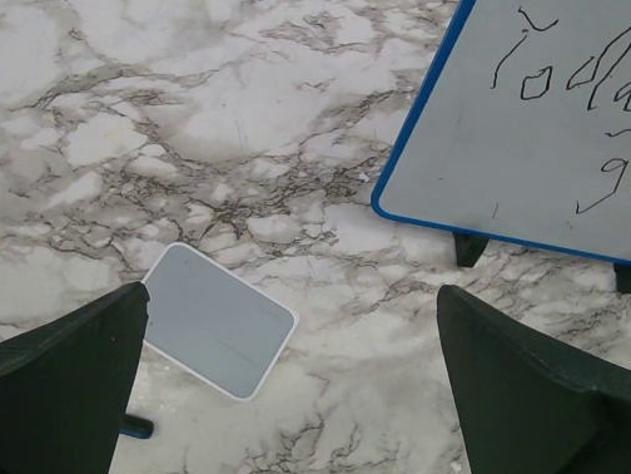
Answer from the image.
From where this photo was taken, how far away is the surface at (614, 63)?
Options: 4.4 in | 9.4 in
9.4 in
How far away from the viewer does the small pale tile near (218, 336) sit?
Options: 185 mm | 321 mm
321 mm
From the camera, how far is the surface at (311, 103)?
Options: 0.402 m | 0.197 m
0.402 m
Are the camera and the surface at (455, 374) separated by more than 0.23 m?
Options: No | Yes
No
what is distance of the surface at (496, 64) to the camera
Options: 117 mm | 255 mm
255 mm
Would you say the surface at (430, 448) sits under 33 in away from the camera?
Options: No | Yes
Yes
